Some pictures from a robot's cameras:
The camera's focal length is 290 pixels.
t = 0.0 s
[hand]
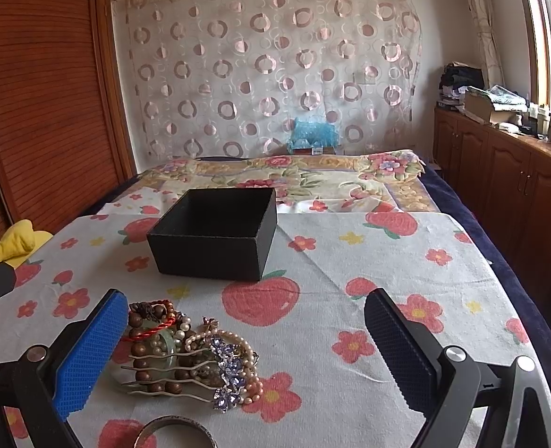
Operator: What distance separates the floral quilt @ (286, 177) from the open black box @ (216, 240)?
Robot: 42.7 inches
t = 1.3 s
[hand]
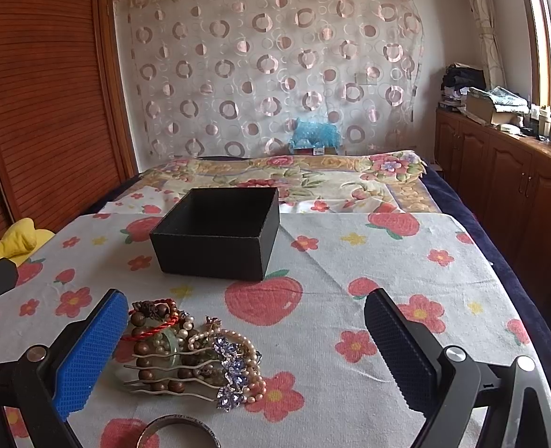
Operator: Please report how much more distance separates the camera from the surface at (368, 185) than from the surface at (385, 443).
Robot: 41.8 inches
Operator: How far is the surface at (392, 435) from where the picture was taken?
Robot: 6.0 inches
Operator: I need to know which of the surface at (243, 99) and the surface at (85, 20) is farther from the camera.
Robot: the surface at (243, 99)
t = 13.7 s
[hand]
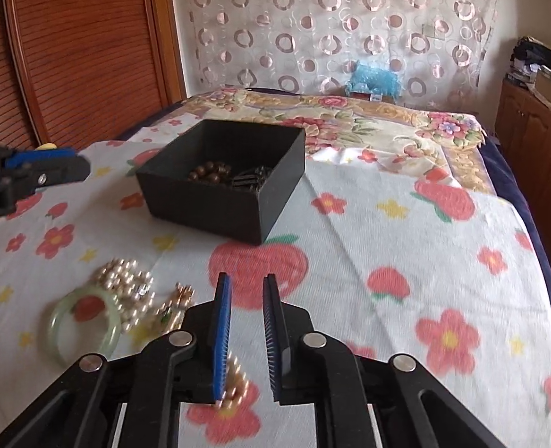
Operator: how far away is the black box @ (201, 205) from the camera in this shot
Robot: 9.3 inches
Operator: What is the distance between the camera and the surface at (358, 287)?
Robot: 8.3 inches
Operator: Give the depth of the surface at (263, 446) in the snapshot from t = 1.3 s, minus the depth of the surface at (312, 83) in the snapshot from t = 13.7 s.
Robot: -69.5 inches
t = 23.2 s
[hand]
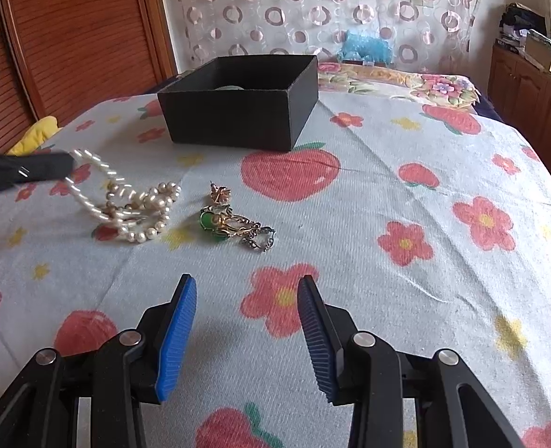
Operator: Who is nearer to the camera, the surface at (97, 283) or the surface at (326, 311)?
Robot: the surface at (326, 311)
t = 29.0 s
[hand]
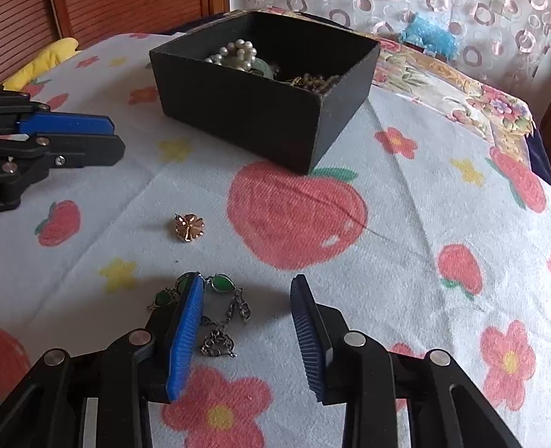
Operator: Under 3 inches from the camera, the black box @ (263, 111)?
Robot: no
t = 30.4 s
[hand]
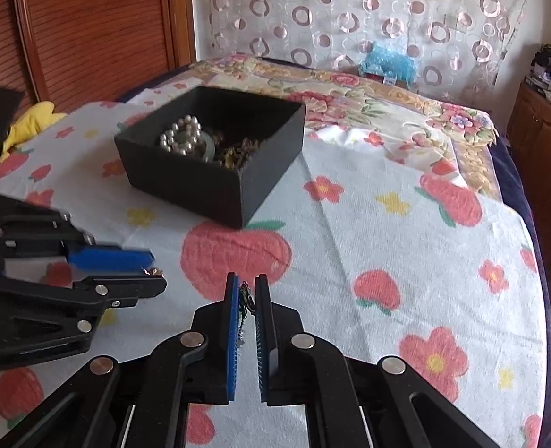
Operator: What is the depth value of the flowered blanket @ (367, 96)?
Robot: 43.4 inches
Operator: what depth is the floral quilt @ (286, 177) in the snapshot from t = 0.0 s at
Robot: 52.9 inches
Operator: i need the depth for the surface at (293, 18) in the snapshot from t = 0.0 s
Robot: 66.6 inches
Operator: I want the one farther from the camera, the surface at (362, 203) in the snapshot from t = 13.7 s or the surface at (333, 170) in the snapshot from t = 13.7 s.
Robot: the surface at (333, 170) in the snapshot from t = 13.7 s
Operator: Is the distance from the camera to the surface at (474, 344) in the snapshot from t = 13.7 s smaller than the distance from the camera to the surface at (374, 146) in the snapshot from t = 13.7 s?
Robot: yes
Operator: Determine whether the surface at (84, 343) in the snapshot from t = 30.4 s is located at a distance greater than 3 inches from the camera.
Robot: yes
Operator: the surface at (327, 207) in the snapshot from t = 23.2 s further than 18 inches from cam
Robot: no
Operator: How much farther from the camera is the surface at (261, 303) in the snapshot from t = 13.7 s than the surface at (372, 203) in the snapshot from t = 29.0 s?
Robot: 1.5 inches
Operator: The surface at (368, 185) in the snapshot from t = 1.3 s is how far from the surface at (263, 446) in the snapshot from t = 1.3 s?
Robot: 46.2 inches
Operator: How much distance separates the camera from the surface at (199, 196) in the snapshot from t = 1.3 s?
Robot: 15.9 inches
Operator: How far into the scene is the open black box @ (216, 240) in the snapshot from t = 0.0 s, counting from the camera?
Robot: 11.5 inches
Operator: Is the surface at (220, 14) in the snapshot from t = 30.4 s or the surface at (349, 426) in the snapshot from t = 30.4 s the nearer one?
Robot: the surface at (349, 426) in the snapshot from t = 30.4 s
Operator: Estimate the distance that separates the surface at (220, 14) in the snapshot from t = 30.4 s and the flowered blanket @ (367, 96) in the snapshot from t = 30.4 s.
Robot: 57.7 inches
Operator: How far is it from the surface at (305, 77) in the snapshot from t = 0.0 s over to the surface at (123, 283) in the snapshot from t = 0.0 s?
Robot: 78.8 inches
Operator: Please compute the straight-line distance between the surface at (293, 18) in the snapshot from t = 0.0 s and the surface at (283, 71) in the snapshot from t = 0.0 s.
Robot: 16.4 inches
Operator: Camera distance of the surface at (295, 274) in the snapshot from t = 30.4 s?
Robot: 7.8 inches
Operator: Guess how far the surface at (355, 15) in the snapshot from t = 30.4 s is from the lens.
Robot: 59.3 inches
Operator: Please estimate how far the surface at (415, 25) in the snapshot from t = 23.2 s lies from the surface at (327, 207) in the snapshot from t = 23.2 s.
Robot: 80.5 inches
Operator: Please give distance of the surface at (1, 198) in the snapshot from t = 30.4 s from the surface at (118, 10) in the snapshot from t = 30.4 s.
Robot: 43.8 inches
